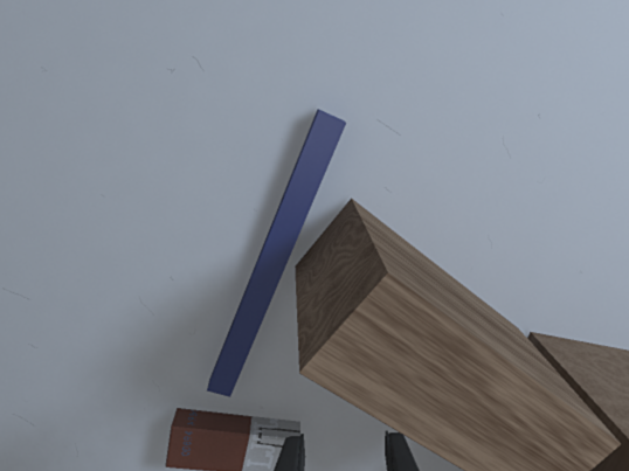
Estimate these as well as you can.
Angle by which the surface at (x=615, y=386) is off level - 90°
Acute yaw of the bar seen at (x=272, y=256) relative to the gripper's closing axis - 65°
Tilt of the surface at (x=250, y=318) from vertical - 90°
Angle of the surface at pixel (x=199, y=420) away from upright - 0°
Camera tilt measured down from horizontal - 70°
